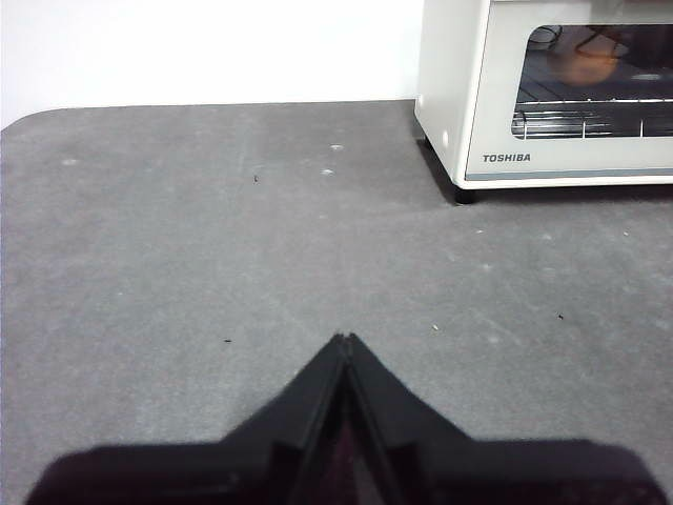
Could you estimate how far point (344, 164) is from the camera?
53.5 cm

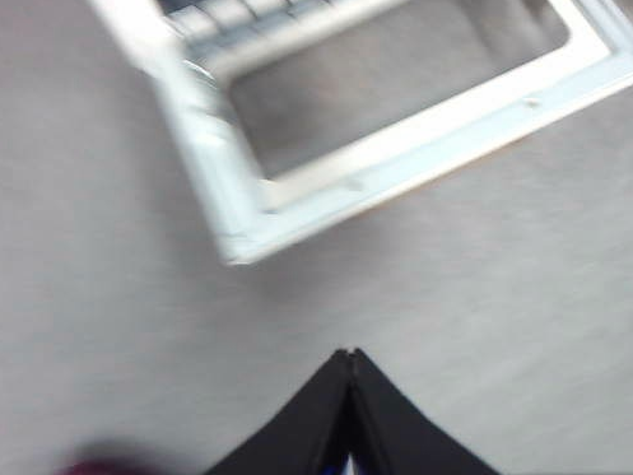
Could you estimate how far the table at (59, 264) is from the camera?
40.5 cm

